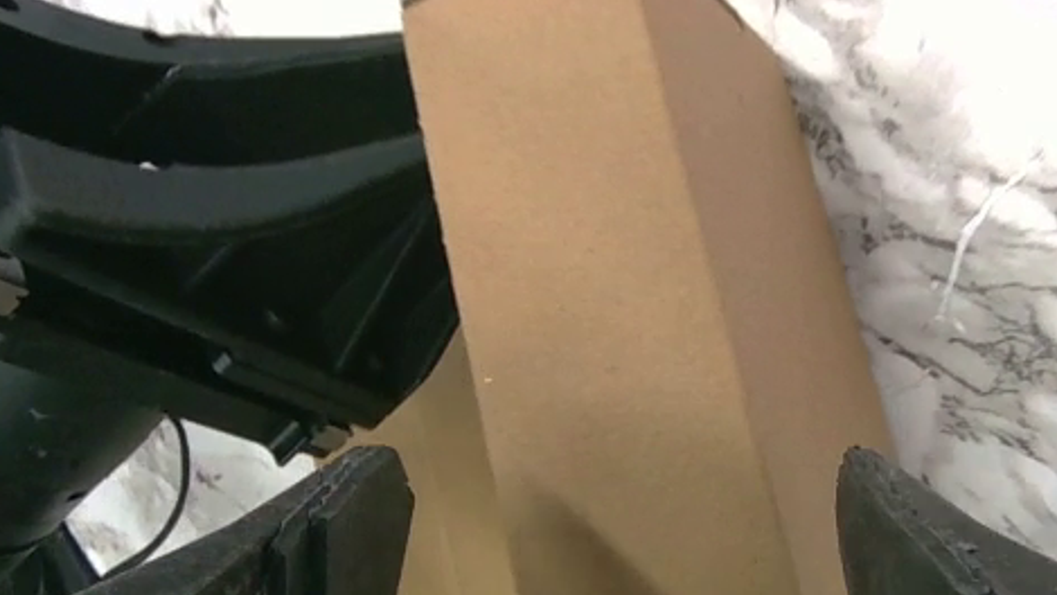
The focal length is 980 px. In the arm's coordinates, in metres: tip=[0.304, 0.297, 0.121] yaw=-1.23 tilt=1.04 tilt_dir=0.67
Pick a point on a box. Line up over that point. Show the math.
Box: pixel (677, 393)
Going straight down, the gripper lands at: (656, 465)
Offset right in the picture: about 0.003 m
Offset up in the picture: about 0.012 m
Picture right, in the arm's axes = (cos(yaw), sin(yaw)) = (cos(-1.23), sin(-1.23)) = (0.334, -0.942)
Picture up, in the arm's axes = (-sin(yaw), cos(yaw)) = (0.942, 0.334)
Move = offset right * picture right + offset up * picture up = 0.003 * (0.334, -0.942) + 0.012 * (0.942, 0.334) = (0.012, 0.001) m
Goal = tip + move = (0.304, 0.297) + (0.012, 0.001) = (0.316, 0.298) m
Distance to move = sqrt(0.012^2 + 0.001^2) = 0.012 m
Lined up to begin with (within 0.02 m)? 0.012 < 0.02, so yes
